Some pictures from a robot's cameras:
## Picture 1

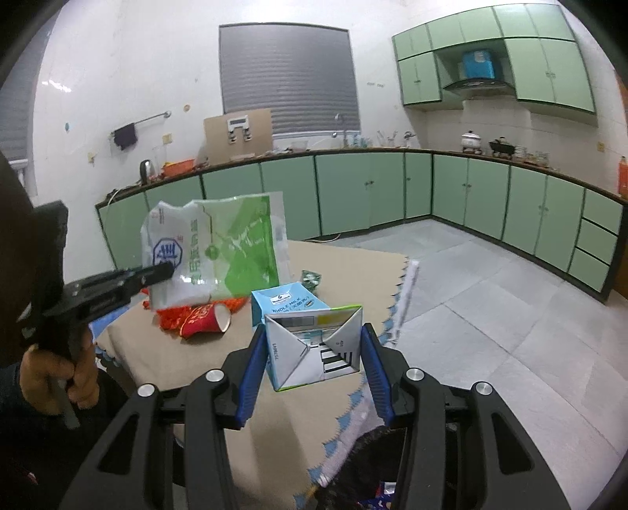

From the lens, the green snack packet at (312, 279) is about 0.44 metres away.
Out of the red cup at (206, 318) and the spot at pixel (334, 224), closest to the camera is the red cup at (206, 318).
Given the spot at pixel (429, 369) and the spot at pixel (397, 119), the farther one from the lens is the spot at pixel (397, 119).
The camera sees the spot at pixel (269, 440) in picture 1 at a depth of 0.21 metres.
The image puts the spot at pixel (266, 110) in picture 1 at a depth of 1.64 metres.
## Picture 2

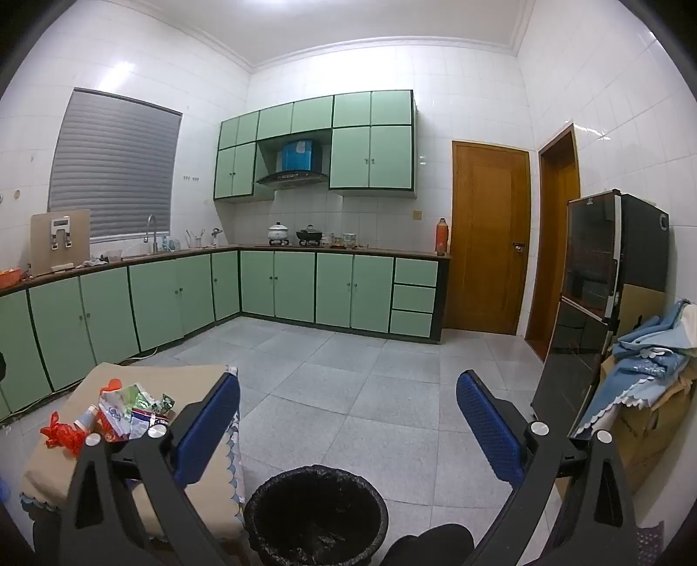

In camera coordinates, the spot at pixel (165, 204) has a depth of 2.14 metres.
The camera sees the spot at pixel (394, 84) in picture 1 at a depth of 2.18 metres.
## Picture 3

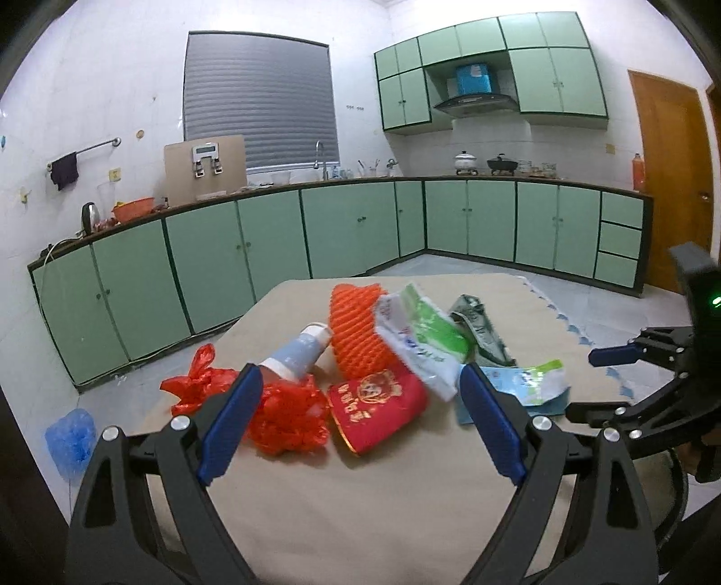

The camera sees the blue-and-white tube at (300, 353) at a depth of 0.27 metres.
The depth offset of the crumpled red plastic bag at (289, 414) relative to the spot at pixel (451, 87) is -2.04 metres.
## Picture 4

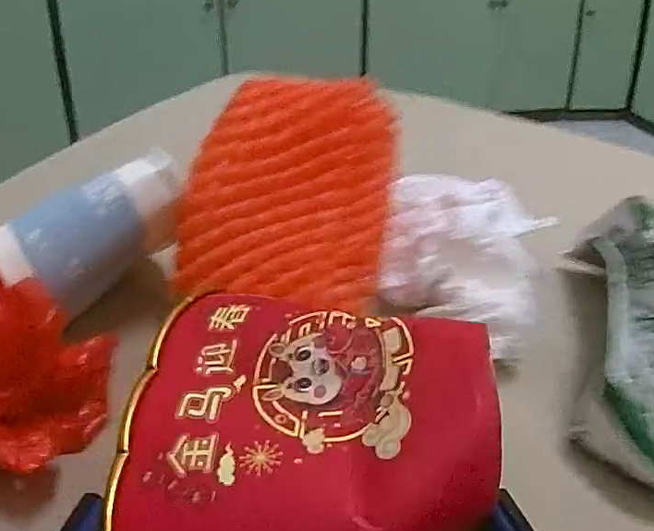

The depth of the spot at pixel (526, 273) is 0.21 metres.
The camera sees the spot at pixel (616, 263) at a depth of 0.21 metres.
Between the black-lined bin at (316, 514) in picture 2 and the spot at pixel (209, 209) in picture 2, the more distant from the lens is the spot at pixel (209, 209) in picture 2.
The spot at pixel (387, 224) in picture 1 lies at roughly 2.27 metres from the camera.
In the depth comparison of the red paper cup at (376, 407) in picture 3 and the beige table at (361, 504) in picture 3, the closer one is the beige table.
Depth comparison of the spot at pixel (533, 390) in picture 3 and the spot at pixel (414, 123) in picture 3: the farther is the spot at pixel (414, 123) in picture 3.
